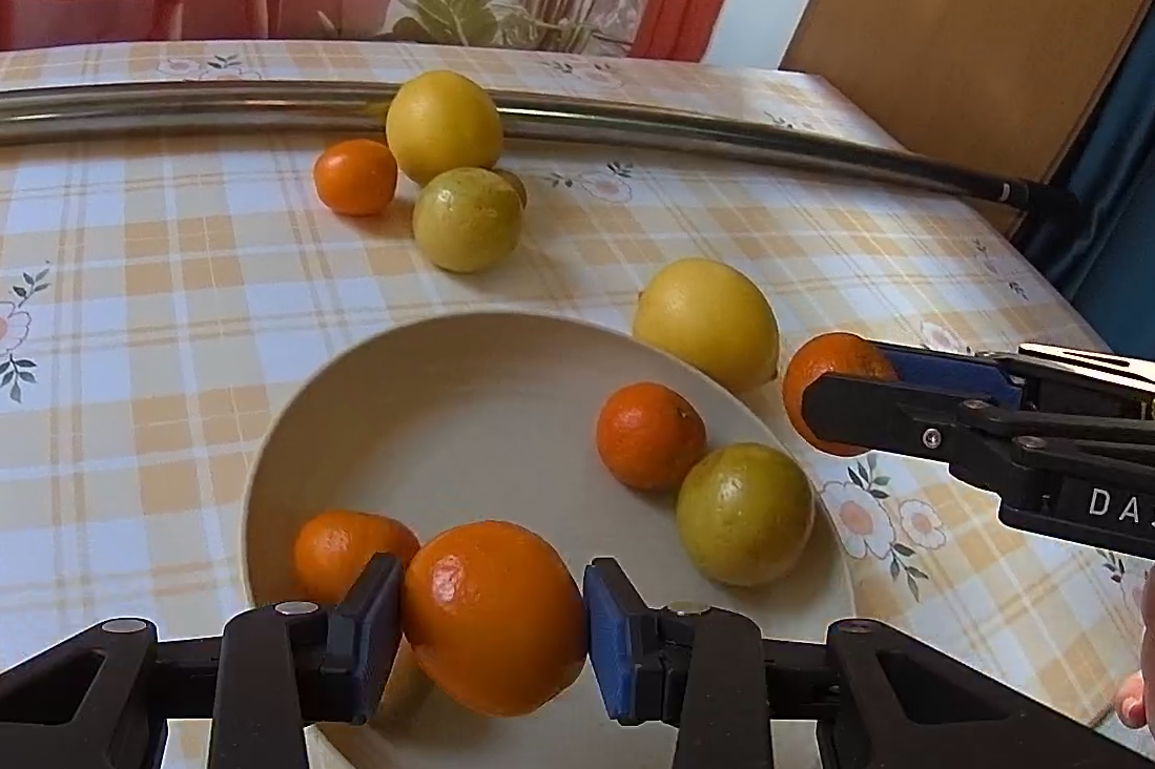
**Suppose this picture is shown in an ordinary, unmirrored preview. Does the greenish lemon at x=745, y=512 appear on the left or right side of the small mandarin at x=353, y=177?
(A) right (B) left**
(A) right

**Working rightmost-first in the camera view, which should be grasped before the other, the greenish lemon at x=745, y=512 or the small mandarin at x=353, y=177?
(A) the small mandarin (B) the greenish lemon**
(B) the greenish lemon

**Viewing this photo on a small screen that starts at the top and scrolls down, which of the yellow lemon at x=706, y=321 or the small mandarin at x=353, y=177 comes into view last?
(A) the yellow lemon (B) the small mandarin**
(A) the yellow lemon

